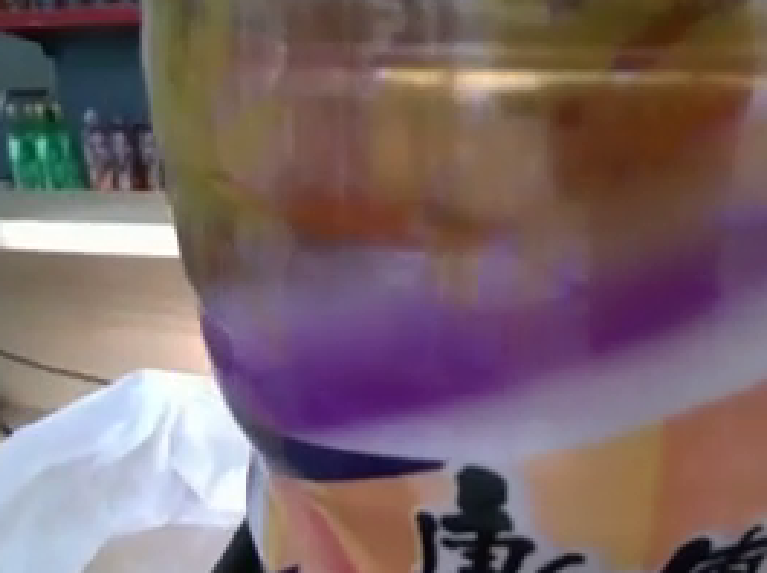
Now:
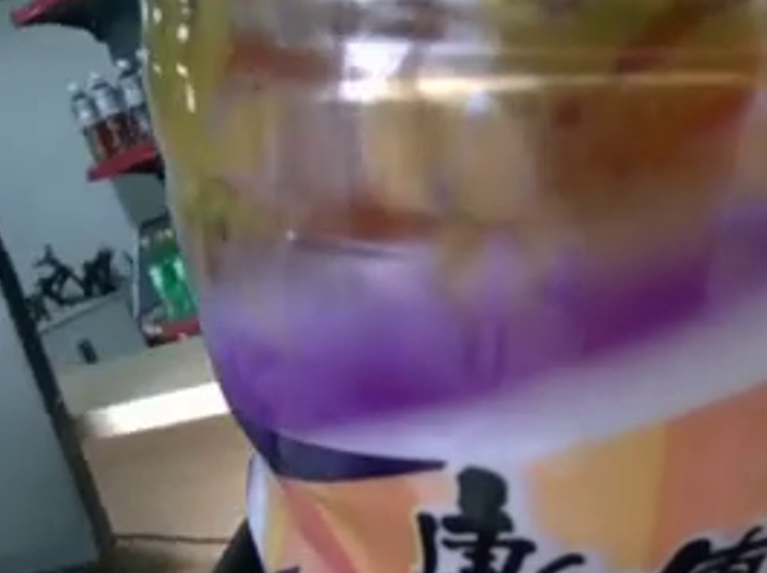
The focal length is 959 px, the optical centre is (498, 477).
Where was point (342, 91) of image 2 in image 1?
moved
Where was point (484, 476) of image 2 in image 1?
moved
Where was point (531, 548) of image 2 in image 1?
moved
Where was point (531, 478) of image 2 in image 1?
moved
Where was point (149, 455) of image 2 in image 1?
[7, 290]
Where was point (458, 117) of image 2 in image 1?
moved
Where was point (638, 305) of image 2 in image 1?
on the gripper
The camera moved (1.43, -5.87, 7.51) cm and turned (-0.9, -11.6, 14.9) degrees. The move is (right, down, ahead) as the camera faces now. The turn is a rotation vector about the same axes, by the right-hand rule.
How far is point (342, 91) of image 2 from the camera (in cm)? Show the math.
Match in image 1: it moved, so can't triangulate
Depth by eye: about 5.4 cm
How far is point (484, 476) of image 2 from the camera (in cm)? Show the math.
Match in image 1: it moved, so can't triangulate
Depth by eye: about 6.3 cm
